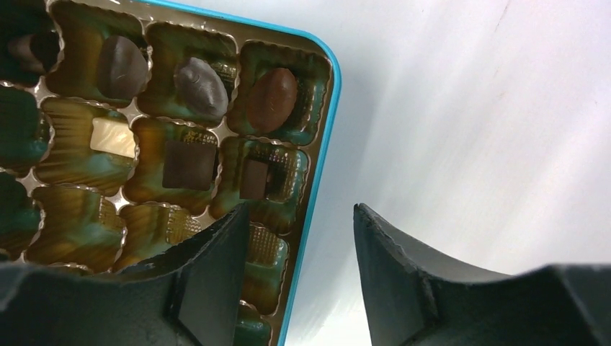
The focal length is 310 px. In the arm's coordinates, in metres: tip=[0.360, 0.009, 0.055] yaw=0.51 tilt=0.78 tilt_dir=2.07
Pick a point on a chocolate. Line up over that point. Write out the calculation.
Chocolate: at (272, 97)
Going straight down, the gripper lands at: (300, 193)
Offset right in the picture: about -0.014 m
Offset up in the picture: about 0.055 m
Picture right, in the arm's axes = (cos(yaw), sin(yaw)) = (cos(0.51), sin(0.51)) = (0.873, 0.488)
Picture up, in the arm's axes = (-sin(yaw), cos(yaw)) = (-0.488, 0.873)
Move = offset right * picture right + offset up * picture up = -0.014 * (0.873, 0.488) + 0.055 * (-0.488, 0.873) = (-0.039, 0.041) m
New position = tip + move = (0.360, 0.009) + (-0.039, 0.041) = (0.321, 0.050) m
Length of the move = sqrt((-0.039)^2 + 0.041^2) = 0.057 m
Lined up before the move (within 0.02 m)? 0.057 >= 0.02, so no
